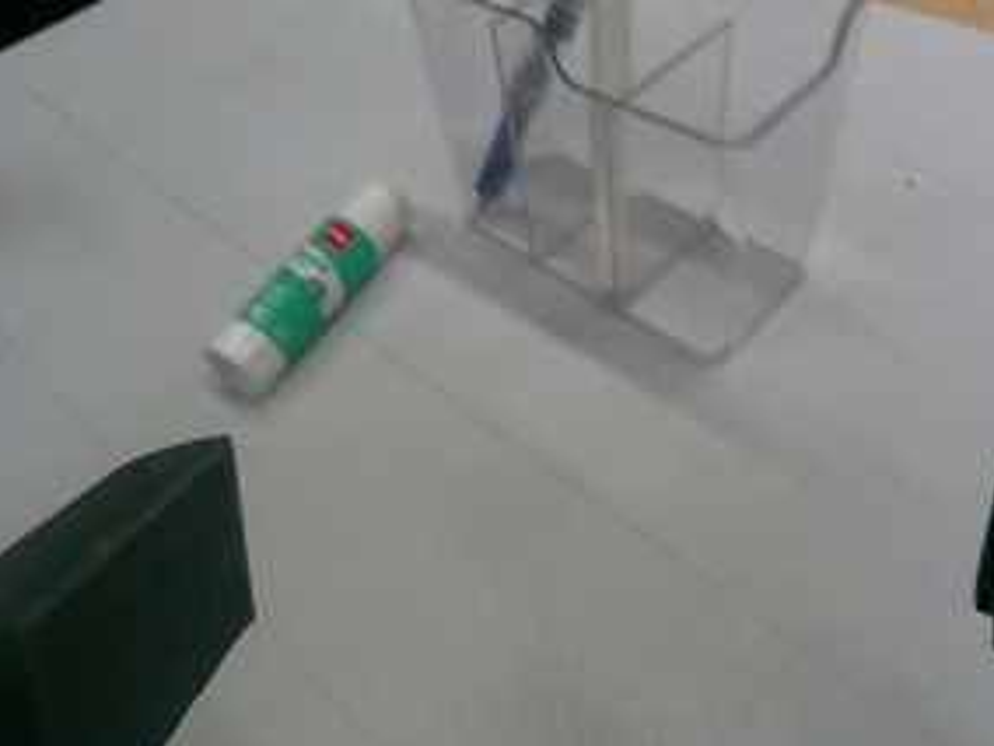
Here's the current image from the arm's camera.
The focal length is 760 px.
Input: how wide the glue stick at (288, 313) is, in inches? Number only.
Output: 0.9
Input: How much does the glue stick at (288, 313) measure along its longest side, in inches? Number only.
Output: 3.9
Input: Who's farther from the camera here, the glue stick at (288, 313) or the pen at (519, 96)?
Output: glue stick
